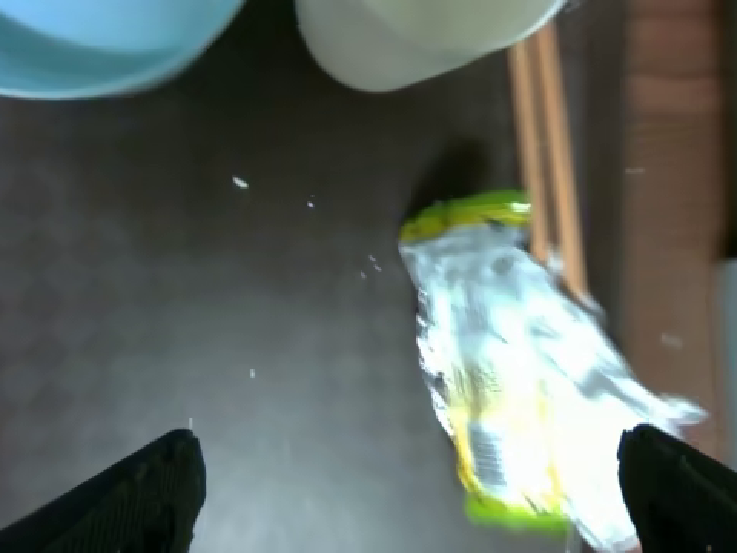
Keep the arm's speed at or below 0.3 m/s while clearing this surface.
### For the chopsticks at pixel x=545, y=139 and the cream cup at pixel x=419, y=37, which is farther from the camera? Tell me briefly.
That would be the chopsticks.

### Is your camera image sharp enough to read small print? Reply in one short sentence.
No, the image is too blurry to read small print.

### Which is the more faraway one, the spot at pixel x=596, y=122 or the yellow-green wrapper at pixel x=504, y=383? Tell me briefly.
The spot at pixel x=596, y=122, it's more distant.

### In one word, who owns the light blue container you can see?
Unknown

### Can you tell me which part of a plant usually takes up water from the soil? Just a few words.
The roots

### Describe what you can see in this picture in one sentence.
A shiny silver wrapper with yellow and green edges lies on a dark surface beside two wooden sticks, with a light blue container and a cream one at the top and black gripper fingers at the bottom.

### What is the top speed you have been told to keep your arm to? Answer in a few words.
0.3 m/s

